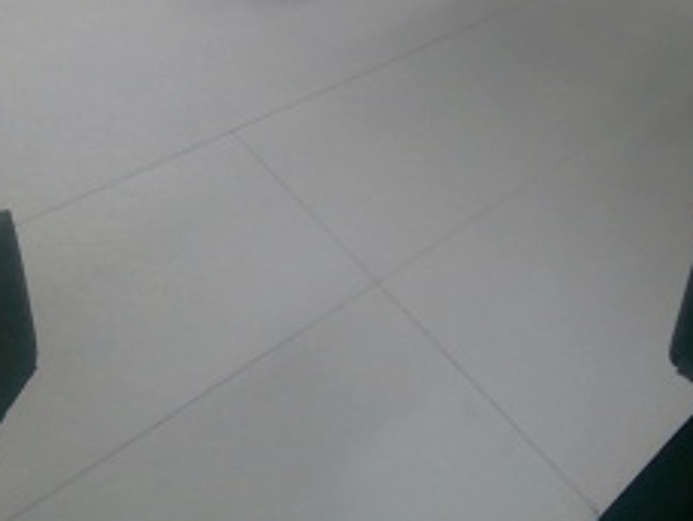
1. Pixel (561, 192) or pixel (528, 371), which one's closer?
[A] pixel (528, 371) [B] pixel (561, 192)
[A]
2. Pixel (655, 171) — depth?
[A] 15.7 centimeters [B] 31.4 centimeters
[B]
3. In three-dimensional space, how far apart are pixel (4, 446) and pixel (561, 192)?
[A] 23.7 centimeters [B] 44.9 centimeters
[A]
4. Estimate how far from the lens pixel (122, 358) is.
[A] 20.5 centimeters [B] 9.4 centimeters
[A]
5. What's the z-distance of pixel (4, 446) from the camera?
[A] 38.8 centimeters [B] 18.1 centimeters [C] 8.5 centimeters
[B]
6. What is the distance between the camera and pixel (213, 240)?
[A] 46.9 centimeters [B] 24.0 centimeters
[B]
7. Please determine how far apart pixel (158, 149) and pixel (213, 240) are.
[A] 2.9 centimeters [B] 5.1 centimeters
[B]
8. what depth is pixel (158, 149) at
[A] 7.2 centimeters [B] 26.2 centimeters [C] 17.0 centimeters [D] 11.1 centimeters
[B]
